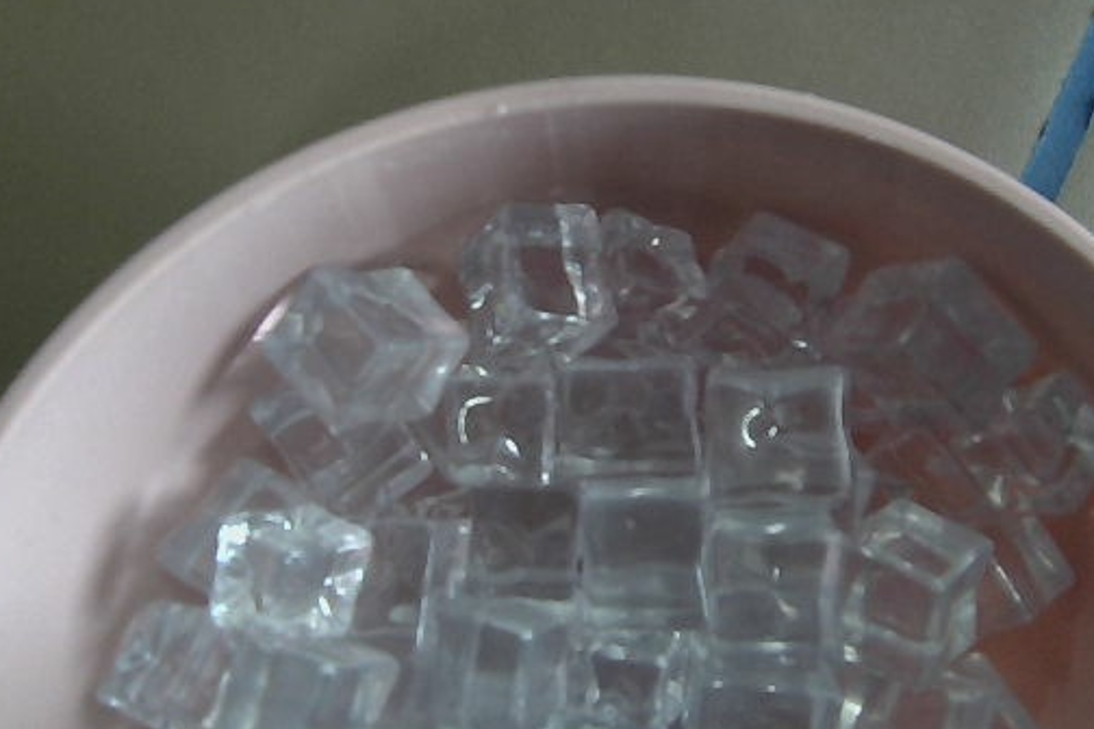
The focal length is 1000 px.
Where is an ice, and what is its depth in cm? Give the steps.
Position in the image: (174, 656)
Edge pixels: (144, 722), (197, 608)
Size in pixels = √((197 - 144)² + (722 - 608)²) = 126 px
Real size ≈ 2.1 cm
Depth = focal length × real size / size in pixels = 1000 × 2.1 / 126 = 16.7 cm
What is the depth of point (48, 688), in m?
0.159
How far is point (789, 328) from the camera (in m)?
0.179
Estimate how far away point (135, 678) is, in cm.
17.3
